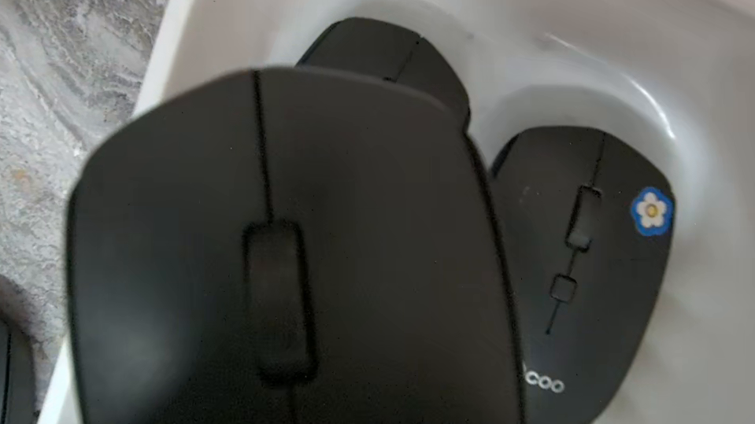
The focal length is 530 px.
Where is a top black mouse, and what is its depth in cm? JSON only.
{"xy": [357, 395], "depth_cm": 6.5}
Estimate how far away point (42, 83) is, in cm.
20.2
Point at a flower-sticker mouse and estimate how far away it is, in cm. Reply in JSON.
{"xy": [651, 204], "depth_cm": 15.1}
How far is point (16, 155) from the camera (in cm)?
21.0
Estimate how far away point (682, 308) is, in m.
0.156
